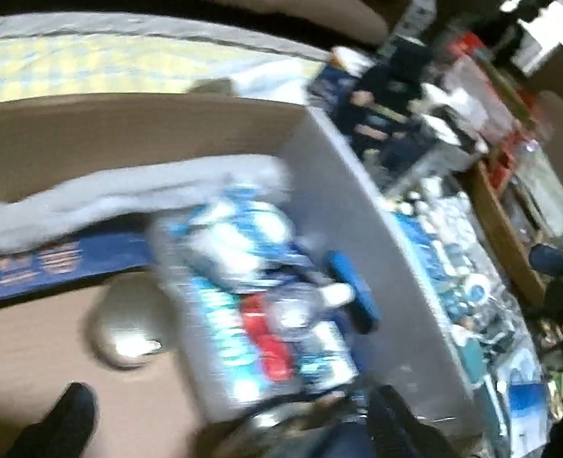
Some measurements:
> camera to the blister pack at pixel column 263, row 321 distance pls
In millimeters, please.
The blister pack at pixel column 263, row 321 sits 213 millimeters from the camera.
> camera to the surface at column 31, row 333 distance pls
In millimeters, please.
The surface at column 31, row 333 sits 173 millimeters from the camera.
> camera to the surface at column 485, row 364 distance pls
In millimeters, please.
The surface at column 485, row 364 sits 374 millimeters from the camera.
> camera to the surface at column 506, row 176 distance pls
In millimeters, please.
The surface at column 506, row 176 sits 629 millimeters from the camera.
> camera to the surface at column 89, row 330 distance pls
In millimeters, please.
The surface at column 89, row 330 sits 194 millimeters from the camera.
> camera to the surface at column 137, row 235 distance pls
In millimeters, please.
The surface at column 137, row 235 sits 223 millimeters from the camera.
